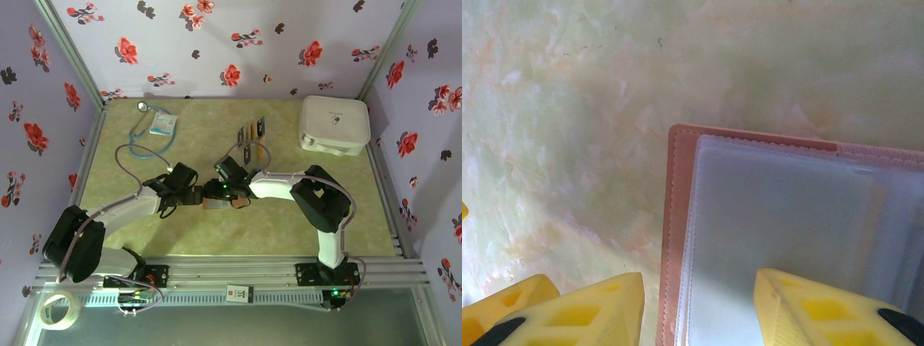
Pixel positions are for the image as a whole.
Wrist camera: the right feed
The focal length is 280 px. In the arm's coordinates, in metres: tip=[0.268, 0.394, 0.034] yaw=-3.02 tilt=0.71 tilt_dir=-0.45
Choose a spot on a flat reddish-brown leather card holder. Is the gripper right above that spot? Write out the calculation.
Flat reddish-brown leather card holder: pixel (677, 230)
Going straight down, the gripper lands at: (725, 266)
Error right in the picture ~ -0.023 m
Error up in the picture ~ 0.011 m
Picture right, in the arm's axes = (cos(yaw), sin(yaw)) = (cos(-3.02), sin(-3.02)) = (-0.993, -0.121)
Picture up, in the arm's axes = (-sin(yaw), cos(yaw)) = (0.121, -0.993)
Move = error right * picture right + error up * picture up = -0.023 * (-0.993, -0.121) + 0.011 * (0.121, -0.993) = (0.024, -0.008) m
New position = tip + move = (0.268, 0.394) + (0.024, -0.008) = (0.292, 0.386) m
Distance to move = sqrt(0.024**2 + (-0.008)**2) = 0.025 m
Lined up (within 0.02 m)? 0.025 >= 0.02, so no
